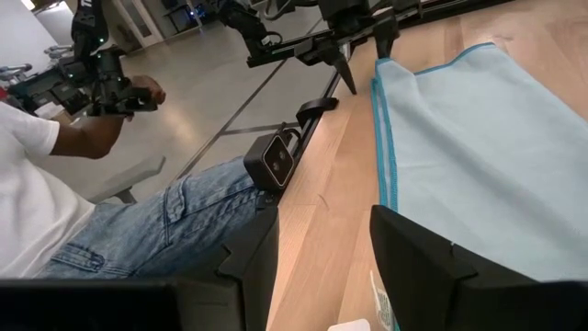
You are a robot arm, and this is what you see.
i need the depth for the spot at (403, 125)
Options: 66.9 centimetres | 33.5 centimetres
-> 33.5 centimetres
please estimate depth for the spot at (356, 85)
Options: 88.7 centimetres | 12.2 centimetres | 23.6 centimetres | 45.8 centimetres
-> 45.8 centimetres
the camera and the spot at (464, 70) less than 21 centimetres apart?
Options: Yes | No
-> No
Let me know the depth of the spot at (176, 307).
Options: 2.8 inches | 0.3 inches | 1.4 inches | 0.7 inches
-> 1.4 inches
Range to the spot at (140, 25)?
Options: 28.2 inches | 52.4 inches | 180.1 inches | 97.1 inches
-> 180.1 inches
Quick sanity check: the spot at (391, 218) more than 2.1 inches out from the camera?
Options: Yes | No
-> Yes
